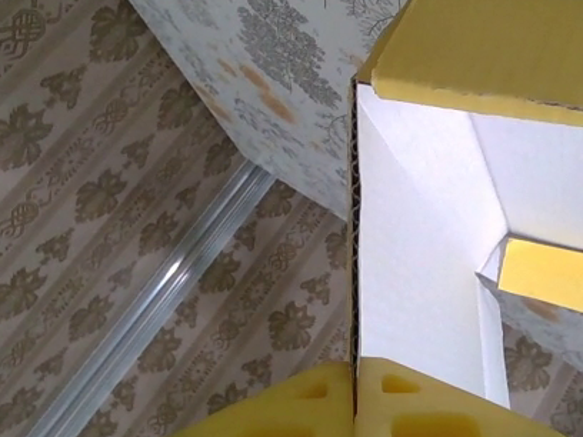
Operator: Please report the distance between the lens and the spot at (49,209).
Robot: Close to 60.1 centimeters.
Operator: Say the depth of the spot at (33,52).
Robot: It's about 48.1 centimeters away.
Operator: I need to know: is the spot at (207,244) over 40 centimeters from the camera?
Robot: yes
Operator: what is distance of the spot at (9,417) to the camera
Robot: About 74.5 centimeters.
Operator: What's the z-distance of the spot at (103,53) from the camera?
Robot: Maybe 53.7 centimeters.
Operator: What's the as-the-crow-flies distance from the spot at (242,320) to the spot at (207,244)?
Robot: Best guess: 12.1 centimeters.
